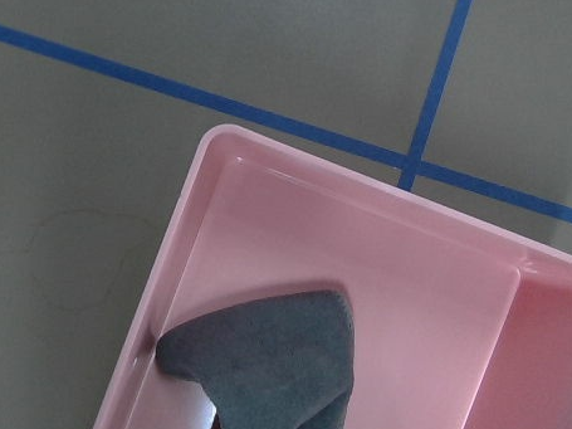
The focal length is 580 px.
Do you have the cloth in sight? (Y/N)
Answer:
Y
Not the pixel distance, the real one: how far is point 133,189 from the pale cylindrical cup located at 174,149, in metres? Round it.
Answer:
I can't tell, because I don't see any pale cylindrical cup.
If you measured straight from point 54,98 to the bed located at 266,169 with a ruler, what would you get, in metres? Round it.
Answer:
I don't see any bed in this image.
